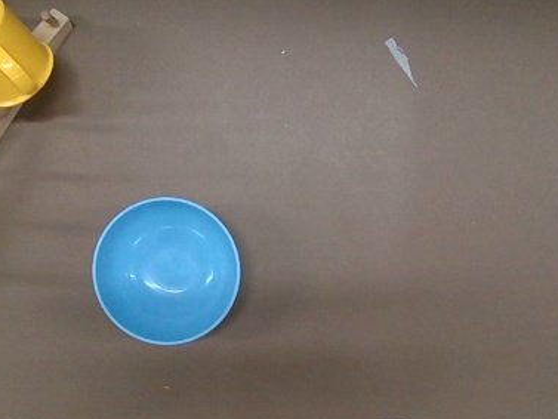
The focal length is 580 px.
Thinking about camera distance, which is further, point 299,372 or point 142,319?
point 299,372

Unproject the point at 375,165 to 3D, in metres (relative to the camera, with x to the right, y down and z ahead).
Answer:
(0.094, -0.043, 0.570)

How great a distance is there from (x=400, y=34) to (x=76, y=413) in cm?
49.6

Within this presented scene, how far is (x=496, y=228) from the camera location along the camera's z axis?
1.884 ft

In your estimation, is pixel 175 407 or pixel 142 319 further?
pixel 175 407

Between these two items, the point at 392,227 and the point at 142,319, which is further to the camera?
the point at 392,227

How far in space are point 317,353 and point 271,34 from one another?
31.7 cm

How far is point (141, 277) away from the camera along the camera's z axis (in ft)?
1.787

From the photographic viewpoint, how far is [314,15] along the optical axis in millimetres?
567

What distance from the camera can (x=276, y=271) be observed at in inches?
22.36

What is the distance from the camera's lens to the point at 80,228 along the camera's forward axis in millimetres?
561

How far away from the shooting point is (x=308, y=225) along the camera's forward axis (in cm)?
56.9

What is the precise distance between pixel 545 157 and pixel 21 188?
1.704ft

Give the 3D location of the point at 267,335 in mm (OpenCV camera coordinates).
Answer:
(-12, 125, 568)

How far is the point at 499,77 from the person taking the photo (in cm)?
57.3

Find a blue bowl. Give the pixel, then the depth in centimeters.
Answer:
(166, 270), 55.0 centimeters

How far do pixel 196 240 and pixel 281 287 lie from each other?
97 mm

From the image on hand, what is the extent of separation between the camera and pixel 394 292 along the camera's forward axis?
572 mm
